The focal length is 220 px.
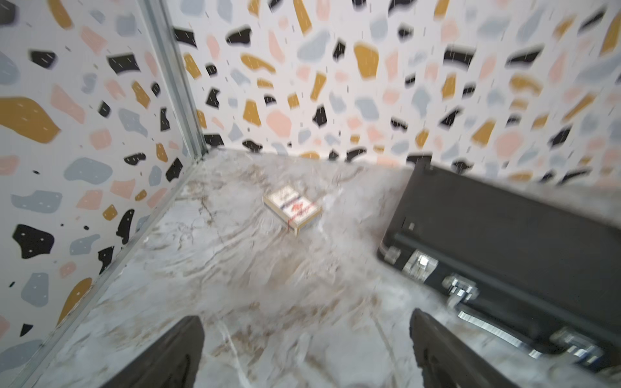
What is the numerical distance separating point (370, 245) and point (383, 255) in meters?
0.042

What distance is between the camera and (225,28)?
15.41 inches

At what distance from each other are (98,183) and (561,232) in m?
0.665

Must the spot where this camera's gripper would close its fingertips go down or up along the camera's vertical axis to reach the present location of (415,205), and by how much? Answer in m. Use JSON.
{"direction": "up", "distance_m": 0.043}

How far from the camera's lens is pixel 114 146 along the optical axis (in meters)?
0.344

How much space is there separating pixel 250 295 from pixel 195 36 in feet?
1.434

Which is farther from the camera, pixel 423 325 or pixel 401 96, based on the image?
pixel 401 96

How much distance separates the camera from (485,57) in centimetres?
38.6

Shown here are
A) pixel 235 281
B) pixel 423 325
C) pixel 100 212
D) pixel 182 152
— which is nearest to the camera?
pixel 423 325

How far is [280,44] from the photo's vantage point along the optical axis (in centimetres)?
40.0

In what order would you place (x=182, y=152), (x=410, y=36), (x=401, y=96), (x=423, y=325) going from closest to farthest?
1. (x=423, y=325)
2. (x=410, y=36)
3. (x=401, y=96)
4. (x=182, y=152)

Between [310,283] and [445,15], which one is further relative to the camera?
[445,15]

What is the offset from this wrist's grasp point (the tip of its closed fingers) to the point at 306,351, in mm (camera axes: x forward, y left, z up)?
(142, 0, -103)

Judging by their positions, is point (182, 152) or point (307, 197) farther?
point (182, 152)

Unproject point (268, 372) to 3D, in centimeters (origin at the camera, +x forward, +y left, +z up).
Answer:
(22.2, 3.8, -16.4)

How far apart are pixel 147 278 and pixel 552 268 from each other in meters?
0.500

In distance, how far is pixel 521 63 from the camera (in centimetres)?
38.5

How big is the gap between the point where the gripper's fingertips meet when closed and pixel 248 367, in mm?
180

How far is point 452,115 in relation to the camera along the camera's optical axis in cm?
45.4

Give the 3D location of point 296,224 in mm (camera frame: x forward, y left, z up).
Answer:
(338, 15, -35)

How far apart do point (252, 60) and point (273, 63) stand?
1.58 inches

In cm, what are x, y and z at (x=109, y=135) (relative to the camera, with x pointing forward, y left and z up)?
(33.5, 30.3, 9.4)

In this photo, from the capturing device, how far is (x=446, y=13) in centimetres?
35.4

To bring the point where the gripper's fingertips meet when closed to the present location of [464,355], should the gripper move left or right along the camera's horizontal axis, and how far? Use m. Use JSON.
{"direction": "right", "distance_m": 0.050}

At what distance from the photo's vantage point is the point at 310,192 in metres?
0.426

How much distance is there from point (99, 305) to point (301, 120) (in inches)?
17.03

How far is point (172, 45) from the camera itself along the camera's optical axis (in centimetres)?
40.4
